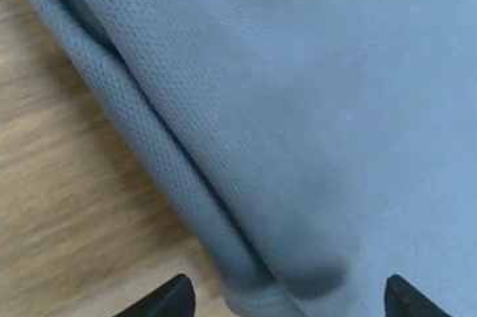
[request] Please say if the grey cloth at pixel (370,90) is on the left or right of the tool.
[reply] right
[request] In the approach direction, what's the distance between the fingertips and the grey cloth at pixel (370,90)?
[reply] 49 mm
